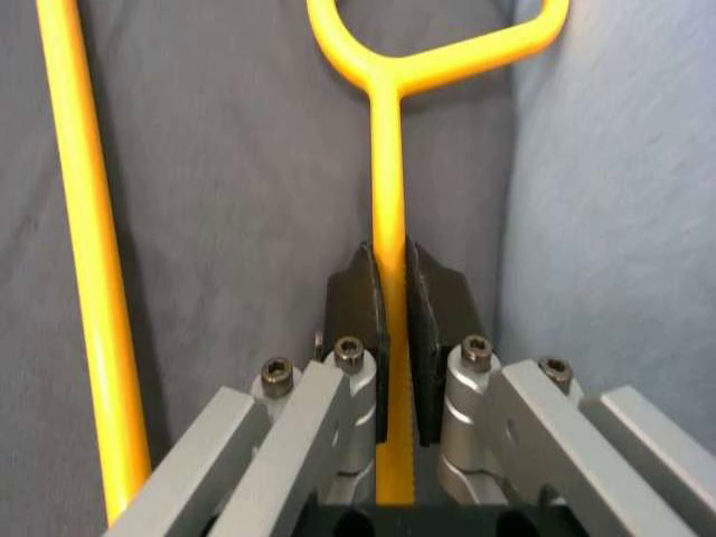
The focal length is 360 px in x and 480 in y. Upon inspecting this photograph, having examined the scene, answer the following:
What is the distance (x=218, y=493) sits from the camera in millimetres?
63

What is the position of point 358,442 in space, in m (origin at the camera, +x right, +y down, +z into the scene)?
(0.001, 0.030, 0.085)

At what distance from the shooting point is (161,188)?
0.429 ft

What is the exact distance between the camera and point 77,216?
4.42 inches

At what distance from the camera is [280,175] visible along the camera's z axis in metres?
0.15

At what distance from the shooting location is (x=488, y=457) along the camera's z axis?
0.09 m

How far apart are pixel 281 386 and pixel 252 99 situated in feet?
0.32

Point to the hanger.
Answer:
(386,168)

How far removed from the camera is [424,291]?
10.5cm

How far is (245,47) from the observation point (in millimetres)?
144

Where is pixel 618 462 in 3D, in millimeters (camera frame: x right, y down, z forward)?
(41, 23, 56)

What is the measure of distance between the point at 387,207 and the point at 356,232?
0.103 feet

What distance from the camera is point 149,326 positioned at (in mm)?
127

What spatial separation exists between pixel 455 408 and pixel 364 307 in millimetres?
31

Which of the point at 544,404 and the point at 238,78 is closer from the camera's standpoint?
the point at 544,404

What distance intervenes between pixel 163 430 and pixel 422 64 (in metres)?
0.14

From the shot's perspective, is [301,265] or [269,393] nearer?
[269,393]
